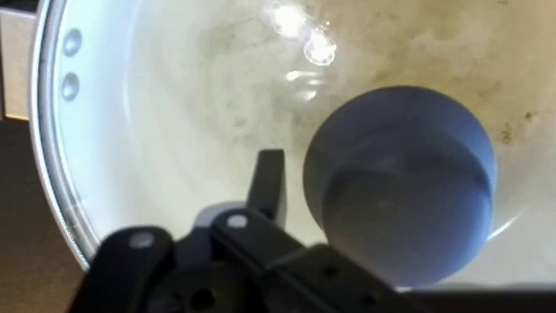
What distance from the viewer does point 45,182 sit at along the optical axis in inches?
8.41

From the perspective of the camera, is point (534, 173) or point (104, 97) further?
point (534, 173)

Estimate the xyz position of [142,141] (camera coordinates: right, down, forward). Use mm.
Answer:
(-63, -7, 260)

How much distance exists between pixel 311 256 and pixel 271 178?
4.4 cm

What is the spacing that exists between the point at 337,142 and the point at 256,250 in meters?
0.068

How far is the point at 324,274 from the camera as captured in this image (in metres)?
0.092

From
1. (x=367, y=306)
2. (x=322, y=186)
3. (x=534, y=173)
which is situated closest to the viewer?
(x=367, y=306)

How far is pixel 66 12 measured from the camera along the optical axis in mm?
200

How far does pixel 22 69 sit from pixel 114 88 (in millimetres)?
39

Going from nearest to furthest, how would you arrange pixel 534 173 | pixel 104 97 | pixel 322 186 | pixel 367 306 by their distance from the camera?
1. pixel 367 306
2. pixel 322 186
3. pixel 104 97
4. pixel 534 173

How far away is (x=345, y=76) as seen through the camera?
257 millimetres

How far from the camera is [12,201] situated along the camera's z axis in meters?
0.305

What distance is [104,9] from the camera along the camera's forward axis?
216 millimetres

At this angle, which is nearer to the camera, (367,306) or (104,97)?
(367,306)

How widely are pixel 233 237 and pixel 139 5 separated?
0.153 meters

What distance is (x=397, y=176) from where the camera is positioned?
156mm

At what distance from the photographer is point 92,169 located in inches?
9.17

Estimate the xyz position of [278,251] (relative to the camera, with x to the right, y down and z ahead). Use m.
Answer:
(0.000, 0.018, 0.105)

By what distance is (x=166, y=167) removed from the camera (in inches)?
10.66

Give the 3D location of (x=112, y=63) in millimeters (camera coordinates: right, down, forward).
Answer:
(-70, -40, 235)

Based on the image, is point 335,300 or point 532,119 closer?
point 335,300

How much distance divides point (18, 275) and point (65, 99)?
15.2 cm

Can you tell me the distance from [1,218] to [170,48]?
0.141 meters
